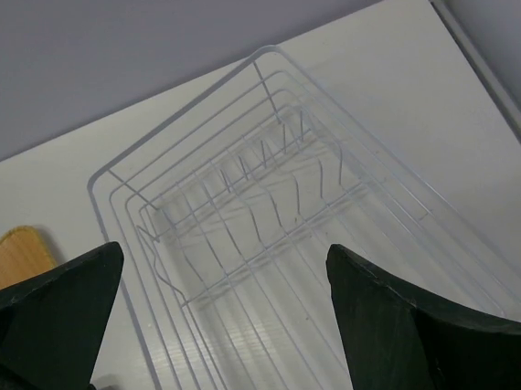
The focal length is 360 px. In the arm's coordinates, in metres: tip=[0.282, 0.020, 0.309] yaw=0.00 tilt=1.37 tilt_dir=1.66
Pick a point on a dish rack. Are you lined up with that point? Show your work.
Dish rack: pixel (237, 199)
Spot straight below the gripper: (338, 337)
Error right in the picture: about -0.116 m
Error up in the picture: about 0.188 m
Picture right, in the arm's axes = (cos(yaw), sin(yaw)) = (cos(0.00), sin(0.00)) = (1.000, 0.000)
Picture up, in the arm's axes = (-sin(yaw), cos(yaw)) = (0.000, 1.000)
Move = error right * picture right + error up * picture up = -0.116 * (1.000, 0.000) + 0.188 * (0.000, 1.000) = (-0.116, 0.188) m
New position = tip + move = (0.282, 0.020) + (-0.116, 0.188) = (0.166, 0.208) m
Length of the move = sqrt((-0.116)^2 + 0.188^2) = 0.221 m
Lined up (within 0.02 m)? 0.221 >= 0.02, so no
